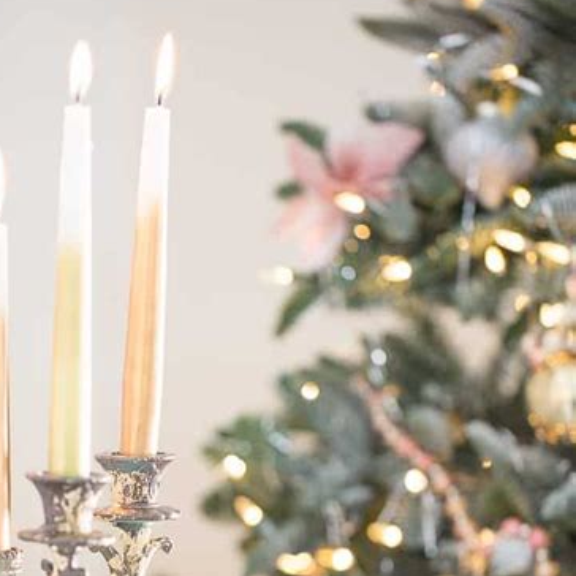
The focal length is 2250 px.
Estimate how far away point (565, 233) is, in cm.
208.8
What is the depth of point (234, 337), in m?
2.956
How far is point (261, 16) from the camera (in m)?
2.912
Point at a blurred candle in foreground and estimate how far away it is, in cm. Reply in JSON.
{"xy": [73, 285], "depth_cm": 124.9}
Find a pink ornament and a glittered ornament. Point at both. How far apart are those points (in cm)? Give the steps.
Pink ornament: pixel (342, 178), depth: about 220.3 cm
Glittered ornament: pixel (489, 157), depth: about 209.6 cm
Difference across the image: about 13.1 cm
Depth difference = 220.3 - 209.6 = 10.7 cm
Straight-line distance = sqrt(difference across the image^2 + depth difference^2) = sqrt(13.1^2 + 10.7^2) = 16.9 cm
